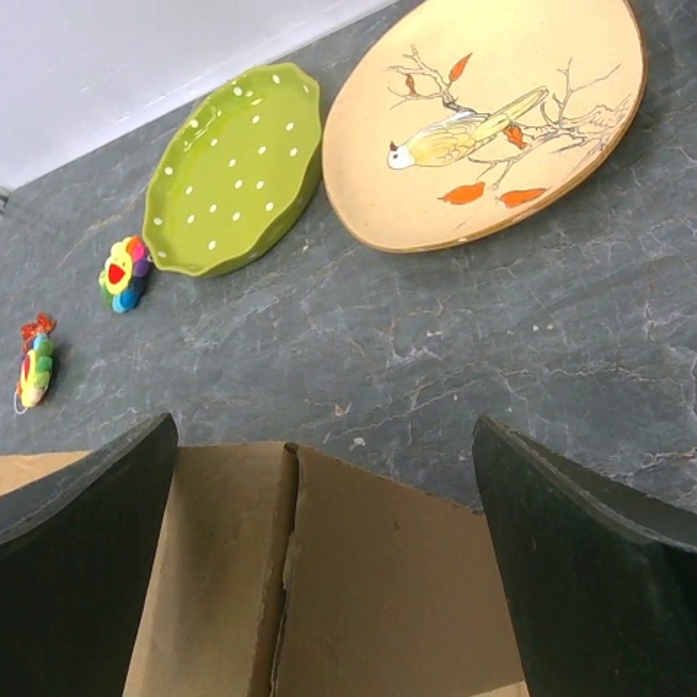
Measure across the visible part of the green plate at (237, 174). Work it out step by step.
Real size ≈ 18.9 cm
Edges: (163, 269), (312, 80)
Size in the image = √((312 - 163)² + (269 - 80)²) = 241 px
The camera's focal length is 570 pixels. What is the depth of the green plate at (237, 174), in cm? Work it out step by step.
Depth = focal length × real size / size in the image = 570 × 18.9 / 241 = 44.7 cm
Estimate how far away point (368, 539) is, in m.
0.137
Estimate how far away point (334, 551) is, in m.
0.125
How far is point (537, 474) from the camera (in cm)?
10.5
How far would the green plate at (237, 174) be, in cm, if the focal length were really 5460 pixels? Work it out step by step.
Depth = focal length × real size / size in the image = 5460 × 18.9 / 241 = 428.2 cm
